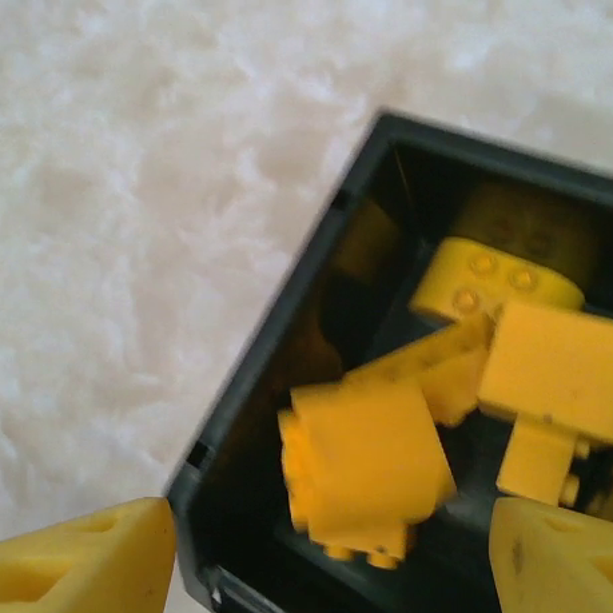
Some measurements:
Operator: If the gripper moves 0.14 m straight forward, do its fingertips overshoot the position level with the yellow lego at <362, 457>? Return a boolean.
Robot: True
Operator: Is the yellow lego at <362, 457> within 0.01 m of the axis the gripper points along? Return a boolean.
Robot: False
